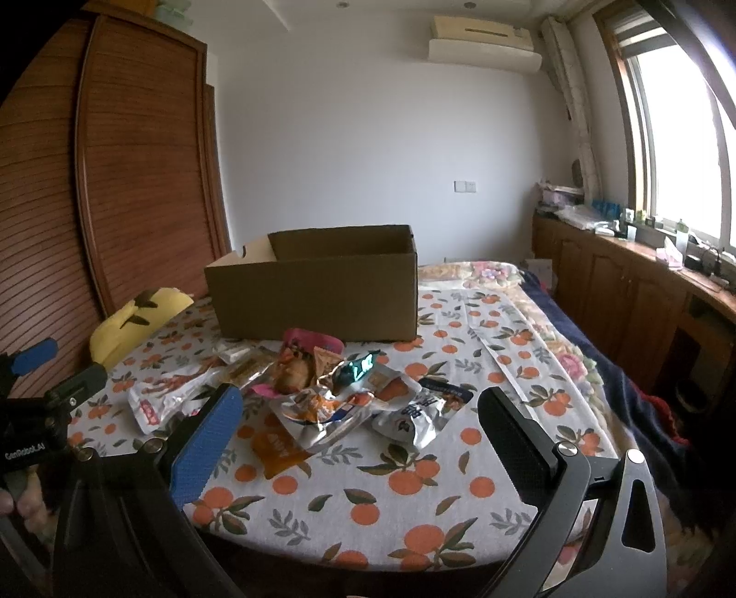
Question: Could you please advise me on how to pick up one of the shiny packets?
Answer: Please grip it gently by an edge so that the packaging isn't crushed or torn.

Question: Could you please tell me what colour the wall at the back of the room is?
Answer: The wall at the back of the room is white.

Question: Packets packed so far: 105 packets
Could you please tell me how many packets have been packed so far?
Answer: 105 packets.

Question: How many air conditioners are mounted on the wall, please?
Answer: One air conditioner.

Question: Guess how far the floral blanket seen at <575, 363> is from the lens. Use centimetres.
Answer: about 63.6 centimeters

